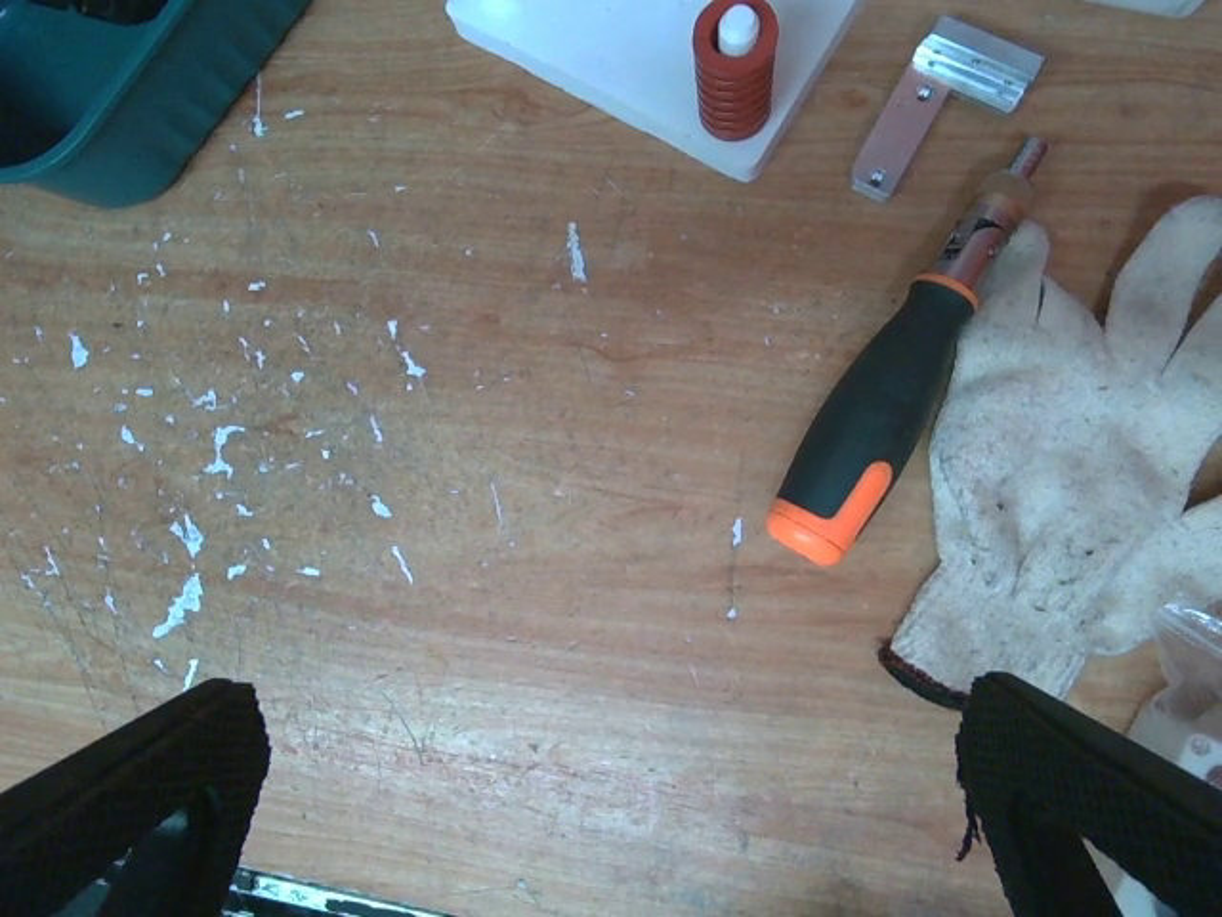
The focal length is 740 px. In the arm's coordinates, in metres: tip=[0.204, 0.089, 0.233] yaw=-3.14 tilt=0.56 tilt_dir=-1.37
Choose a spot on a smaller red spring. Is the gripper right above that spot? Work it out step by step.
Smaller red spring: pixel (732, 85)
Going straight down, the gripper lands at: (686, 574)
Gap right in the image ≈ 0.022 m
Gap up in the image ≈ 0.179 m
Image right, in the arm's axes = (cos(yaw), sin(yaw)) = (cos(-3.14), sin(-3.14)) = (-1.000, -0.002)
Image up, in the arm's axes = (-sin(yaw), cos(yaw)) = (0.002, -1.000)
Move = gap right · image right + gap up · image up = 0.022 · (-1.000, -0.002) + 0.179 · (0.002, -1.000) = (-0.022, -0.179) m
Target = tip + move = (0.204, 0.089) + (-0.022, -0.179) = (0.182, -0.090) m
Distance to move = √((-0.022)² + (-0.179)²) = 0.180 m
Lined up (within 0.02 m)? 0.180 ≥ 0.02, so no
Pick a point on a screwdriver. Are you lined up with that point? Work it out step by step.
Screwdriver: pixel (860, 444)
Going straight down, the gripper lands at: (686, 574)
Gap right in the image ≈ 0.066 m
Gap up in the image ≈ 0.050 m
Image right, in the arm's axes = (cos(yaw), sin(yaw)) = (cos(-3.14), sin(-3.14)) = (-1.000, -0.002)
Image up, in the arm's axes = (-sin(yaw), cos(yaw)) = (0.002, -1.000)
Move = gap right · image right + gap up · image up = 0.066 · (-1.000, -0.002) + 0.050 · (0.002, -1.000) = (-0.066, -0.050) m
Target = tip + move = (0.204, 0.089) + (-0.066, -0.050) = (0.138, 0.039) m
Distance to move = √((-0.066)² + (-0.050)²) = 0.083 m
Lined up (within 0.02 m)? 0.083 ≥ 0.02, so no
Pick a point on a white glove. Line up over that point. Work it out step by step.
White glove: pixel (1075, 430)
Going straight down, the gripper lands at: (686, 574)
Gap right in the image ≈ 0.152 m
Gap up in the image ≈ 0.056 m
Image right, in the arm's axes = (cos(yaw), sin(yaw)) = (cos(-3.14), sin(-3.14)) = (-1.000, -0.002)
Image up, in the arm's axes = (-sin(yaw), cos(yaw)) = (0.002, -1.000)
Move = gap right · image right + gap up · image up = 0.152 · (-1.000, -0.002) + 0.056 · (0.002, -1.000) = (-0.152, -0.056) m
Target = tip + move = (0.204, 0.089) + (-0.152, -0.056) = (0.052, 0.033) m
Distance to move = √((-0.152)² + (-0.056)²) = 0.162 m
Lined up before moving (within 0.02 m)? 0.162 ≥ 0.02, so no
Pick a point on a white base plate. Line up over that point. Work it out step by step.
White base plate: pixel (617, 56)
Going straight down, the gripper lands at: (686, 574)
Gap right in the image ≈ -0.025 m
Gap up in the image ≈ 0.221 m
Image right, in the arm's axes = (cos(yaw), sin(yaw)) = (cos(-3.14), sin(-3.14)) = (-1.000, -0.002)
Image up, in the arm's axes = (-sin(yaw), cos(yaw)) = (0.002, -1.000)
Move = gap right · image right + gap up · image up = -0.025 · (-1.000, -0.002) + 0.221 · (0.002, -1.000) = (0.025, -0.221) m
Target = tip + move = (0.204, 0.089) + (0.025, -0.221) = (0.229, -0.132) m
Distance to move = √(0.025² + (-0.221)²) = 0.222 m
Lined up before moving (within 0.02 m)? 0.222 ≥ 0.02, so no
